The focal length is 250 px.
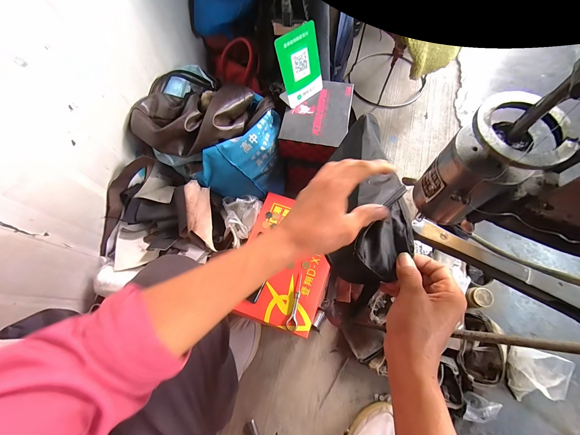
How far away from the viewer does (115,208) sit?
23.83 inches

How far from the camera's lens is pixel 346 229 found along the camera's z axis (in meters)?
0.272

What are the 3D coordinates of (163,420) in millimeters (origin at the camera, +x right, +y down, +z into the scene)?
(-142, 227, 284)

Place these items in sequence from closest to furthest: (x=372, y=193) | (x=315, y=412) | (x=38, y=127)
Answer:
(x=372, y=193) < (x=38, y=127) < (x=315, y=412)

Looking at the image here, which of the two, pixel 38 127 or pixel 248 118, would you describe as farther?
pixel 248 118

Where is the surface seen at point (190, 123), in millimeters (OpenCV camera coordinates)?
(-226, -212, 574)

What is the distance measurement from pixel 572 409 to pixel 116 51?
4.311ft

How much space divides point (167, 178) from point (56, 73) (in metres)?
0.338

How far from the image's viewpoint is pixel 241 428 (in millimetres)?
602

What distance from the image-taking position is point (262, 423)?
603mm

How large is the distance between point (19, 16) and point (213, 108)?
0.995ft

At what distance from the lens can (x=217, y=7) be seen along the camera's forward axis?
0.643 meters

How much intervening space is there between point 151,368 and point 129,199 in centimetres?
50.2

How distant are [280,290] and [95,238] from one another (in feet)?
1.469

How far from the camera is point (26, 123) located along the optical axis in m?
0.402

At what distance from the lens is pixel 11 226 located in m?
0.434

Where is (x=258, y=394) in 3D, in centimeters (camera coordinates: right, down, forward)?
(-7.9, 43.8, 62.8)

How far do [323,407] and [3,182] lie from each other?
2.545 ft

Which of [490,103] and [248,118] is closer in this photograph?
[490,103]

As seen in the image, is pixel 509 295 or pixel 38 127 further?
pixel 509 295

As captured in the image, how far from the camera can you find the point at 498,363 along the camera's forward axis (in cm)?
56.5

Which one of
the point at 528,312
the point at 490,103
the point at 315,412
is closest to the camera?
the point at 490,103

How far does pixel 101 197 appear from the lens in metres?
0.579
